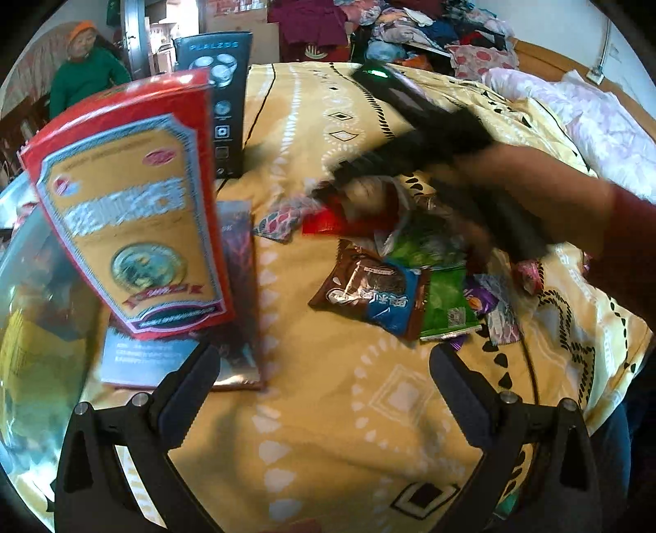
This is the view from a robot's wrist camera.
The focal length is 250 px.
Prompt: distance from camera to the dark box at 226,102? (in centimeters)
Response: about 20.7 centimeters

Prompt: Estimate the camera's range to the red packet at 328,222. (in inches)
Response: about 9.1 inches

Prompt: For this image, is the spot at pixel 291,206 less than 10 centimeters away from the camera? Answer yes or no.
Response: no

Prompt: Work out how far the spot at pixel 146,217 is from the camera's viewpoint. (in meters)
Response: about 0.075 meters

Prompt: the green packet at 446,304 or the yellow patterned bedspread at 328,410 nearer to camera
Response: the yellow patterned bedspread

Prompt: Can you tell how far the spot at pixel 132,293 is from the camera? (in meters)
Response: about 0.098 meters

